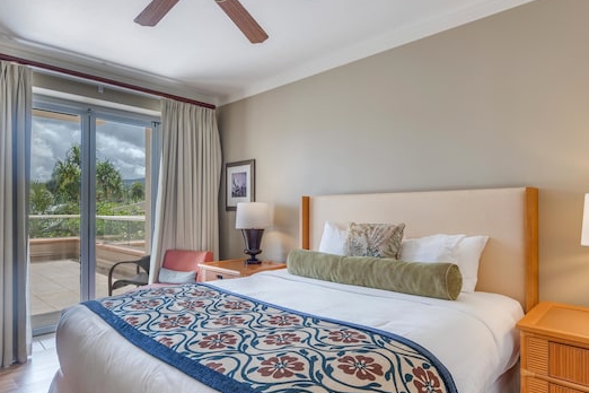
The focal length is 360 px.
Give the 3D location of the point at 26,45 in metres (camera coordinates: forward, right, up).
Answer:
(3.12, -2.19, 1.23)

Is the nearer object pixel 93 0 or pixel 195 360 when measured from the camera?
pixel 195 360

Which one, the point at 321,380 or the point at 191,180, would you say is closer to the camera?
the point at 321,380

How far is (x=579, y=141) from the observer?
77.6 inches

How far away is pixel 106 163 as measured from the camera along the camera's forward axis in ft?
12.9

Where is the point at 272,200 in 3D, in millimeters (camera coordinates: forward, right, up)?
(3820, -226, -46)

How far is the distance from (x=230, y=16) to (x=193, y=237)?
102 inches

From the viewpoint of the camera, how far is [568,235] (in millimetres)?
1977

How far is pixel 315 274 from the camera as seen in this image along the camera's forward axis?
8.01 ft

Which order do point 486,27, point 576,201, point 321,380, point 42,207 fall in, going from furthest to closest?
point 42,207
point 486,27
point 576,201
point 321,380

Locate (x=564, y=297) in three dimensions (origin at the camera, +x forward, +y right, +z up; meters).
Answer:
(1.97, 1.55, -0.58)

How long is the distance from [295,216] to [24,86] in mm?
2511

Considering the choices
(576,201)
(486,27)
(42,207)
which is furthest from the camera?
(42,207)

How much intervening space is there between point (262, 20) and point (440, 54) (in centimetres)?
131

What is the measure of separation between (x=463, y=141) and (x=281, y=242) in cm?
198

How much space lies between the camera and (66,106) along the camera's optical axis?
3.66m

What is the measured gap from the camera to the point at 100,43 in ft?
10.2

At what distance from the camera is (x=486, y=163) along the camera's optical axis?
7.57 feet

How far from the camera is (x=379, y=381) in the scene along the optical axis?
1.01 m

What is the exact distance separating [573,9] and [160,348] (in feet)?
8.91

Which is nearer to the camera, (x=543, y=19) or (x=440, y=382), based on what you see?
(x=440, y=382)

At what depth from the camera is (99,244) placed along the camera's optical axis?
151 inches

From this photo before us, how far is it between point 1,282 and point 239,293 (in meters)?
2.13
